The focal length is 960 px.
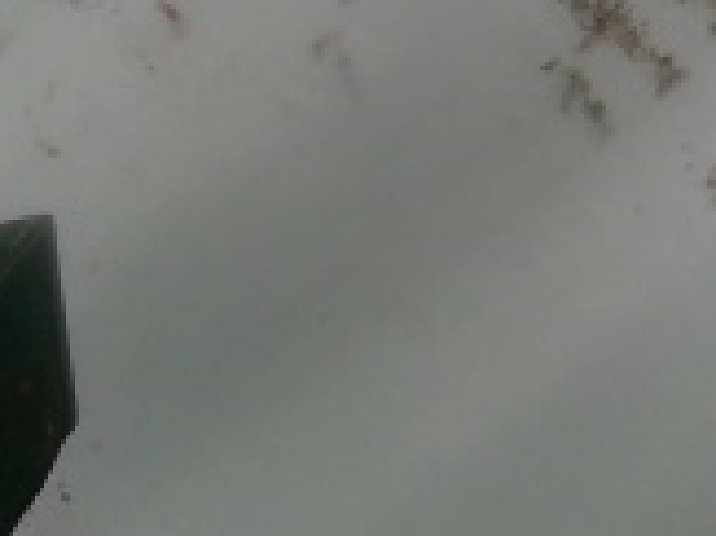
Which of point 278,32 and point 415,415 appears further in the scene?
point 415,415

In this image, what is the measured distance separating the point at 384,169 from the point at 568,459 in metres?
0.06

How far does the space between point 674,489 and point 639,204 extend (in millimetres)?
53

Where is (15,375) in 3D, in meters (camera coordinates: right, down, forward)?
(-0.031, 0.010, 0.088)

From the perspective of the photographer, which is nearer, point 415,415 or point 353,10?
point 353,10

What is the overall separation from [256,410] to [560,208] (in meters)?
0.06

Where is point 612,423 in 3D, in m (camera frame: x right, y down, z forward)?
(0.044, 0.026, 0.164)

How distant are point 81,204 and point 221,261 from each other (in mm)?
24

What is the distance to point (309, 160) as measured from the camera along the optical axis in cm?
14.8

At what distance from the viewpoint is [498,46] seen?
0.14 m

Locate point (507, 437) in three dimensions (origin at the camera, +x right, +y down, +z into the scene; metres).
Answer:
(0.026, 0.029, 0.165)

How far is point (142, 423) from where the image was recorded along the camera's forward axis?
164 millimetres

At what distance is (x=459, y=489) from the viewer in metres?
0.17

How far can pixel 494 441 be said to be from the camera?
6.51 inches

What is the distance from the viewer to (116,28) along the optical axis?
141 millimetres

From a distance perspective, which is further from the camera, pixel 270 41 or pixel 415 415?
pixel 415 415

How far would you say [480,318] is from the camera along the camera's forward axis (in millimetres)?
157

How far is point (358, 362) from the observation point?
6.30 inches

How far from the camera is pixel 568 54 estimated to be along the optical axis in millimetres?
142

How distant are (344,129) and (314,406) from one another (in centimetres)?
4.8

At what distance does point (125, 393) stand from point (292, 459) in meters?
0.03
